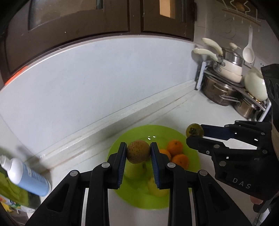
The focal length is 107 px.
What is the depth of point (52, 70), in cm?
13.1
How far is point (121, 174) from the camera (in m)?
0.080
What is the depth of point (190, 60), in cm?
37.7
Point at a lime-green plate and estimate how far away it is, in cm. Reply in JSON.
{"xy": [194, 158], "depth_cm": 22.8}
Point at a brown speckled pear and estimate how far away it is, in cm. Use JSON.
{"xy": [137, 151], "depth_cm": 10.8}
